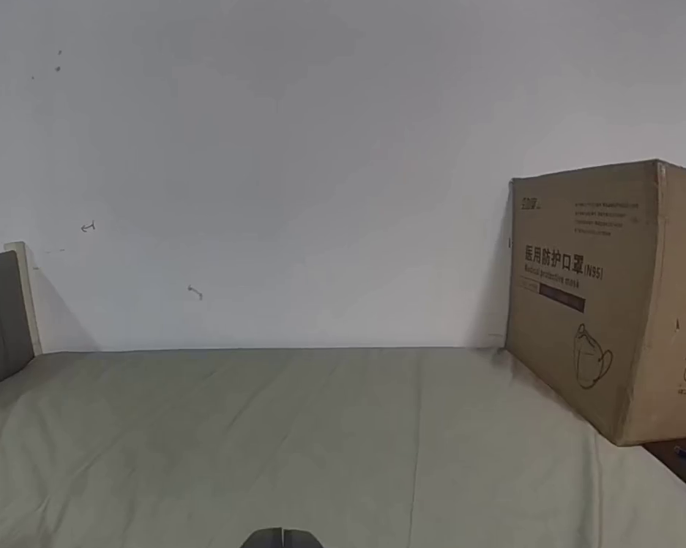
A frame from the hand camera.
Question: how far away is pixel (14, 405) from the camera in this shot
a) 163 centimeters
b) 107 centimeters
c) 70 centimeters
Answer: c)

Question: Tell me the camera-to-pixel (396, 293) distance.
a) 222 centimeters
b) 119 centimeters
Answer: b)

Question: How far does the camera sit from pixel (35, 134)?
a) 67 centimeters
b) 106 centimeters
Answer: b)

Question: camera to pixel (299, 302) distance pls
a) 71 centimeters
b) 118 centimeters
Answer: b)

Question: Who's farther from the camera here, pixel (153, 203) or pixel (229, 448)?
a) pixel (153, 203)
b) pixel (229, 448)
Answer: a)

